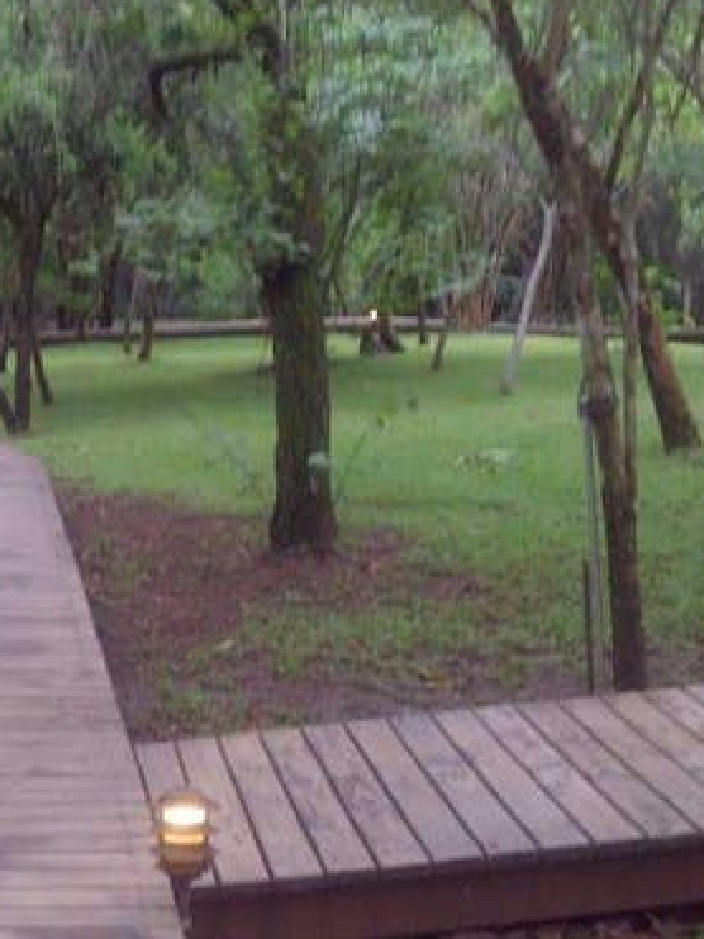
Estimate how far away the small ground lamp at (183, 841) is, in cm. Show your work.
Edge pixels: (183, 791), (188, 880)
Actual span ≈ 20.7 cm
Apparent span = sqrt((188 - 183)^2 + (880 - 791)^2) = 89 px
Focal length ≈ 1780 px
Distance from the camera = focal length * actual span / apparent span = 1780 * 20.7 / 89 = 414.0 cm
